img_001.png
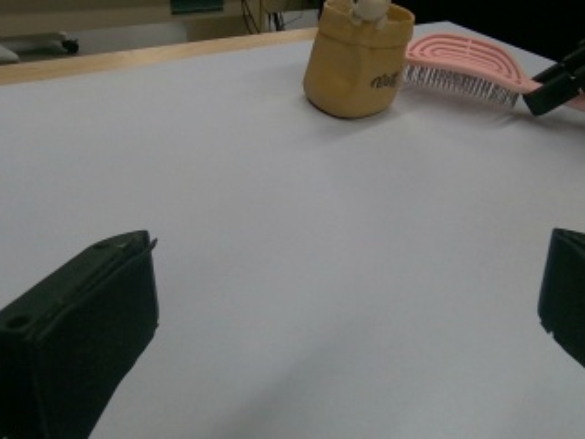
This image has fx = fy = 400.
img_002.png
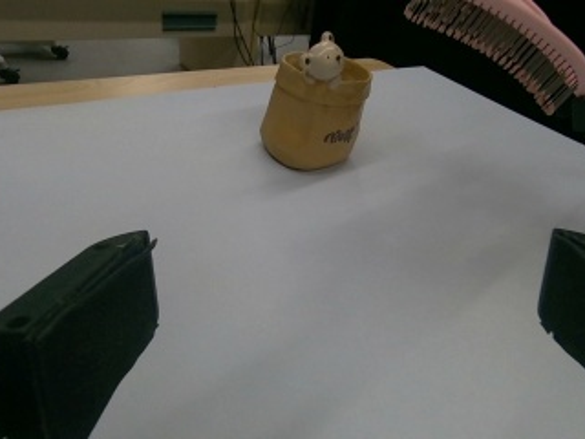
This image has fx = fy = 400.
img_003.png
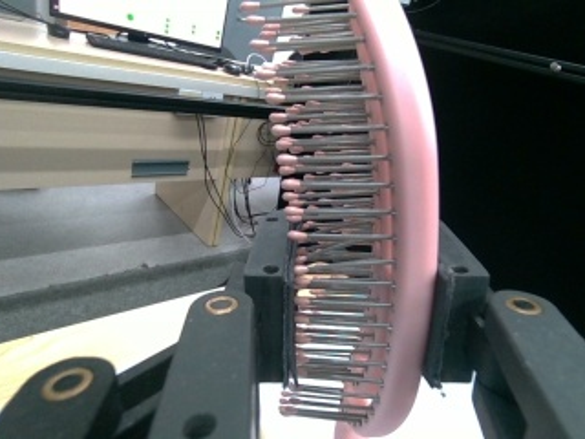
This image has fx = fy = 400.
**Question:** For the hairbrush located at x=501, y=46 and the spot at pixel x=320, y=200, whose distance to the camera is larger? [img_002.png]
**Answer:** That would be the spot at pixel x=320, y=200.

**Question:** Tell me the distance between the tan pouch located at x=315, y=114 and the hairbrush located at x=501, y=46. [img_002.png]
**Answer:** About 5.1 in apart.

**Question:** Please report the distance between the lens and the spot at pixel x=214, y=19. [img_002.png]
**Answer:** I'd estimate 58.6 in.

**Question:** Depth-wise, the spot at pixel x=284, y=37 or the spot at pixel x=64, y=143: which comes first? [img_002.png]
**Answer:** The spot at pixel x=64, y=143 is nearer the lens.

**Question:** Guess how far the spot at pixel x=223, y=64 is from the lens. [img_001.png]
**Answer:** About 15.6 in from the camera.

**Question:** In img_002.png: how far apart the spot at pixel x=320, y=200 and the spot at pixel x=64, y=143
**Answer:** Estimated: 7.9 in.

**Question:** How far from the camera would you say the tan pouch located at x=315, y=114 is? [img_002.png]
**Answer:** The tan pouch located at x=315, y=114 sits about 11.9 in away.

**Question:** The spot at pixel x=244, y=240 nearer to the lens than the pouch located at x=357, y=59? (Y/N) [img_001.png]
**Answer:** Y

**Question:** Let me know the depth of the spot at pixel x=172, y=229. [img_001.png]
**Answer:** I'd say 8.4 in.

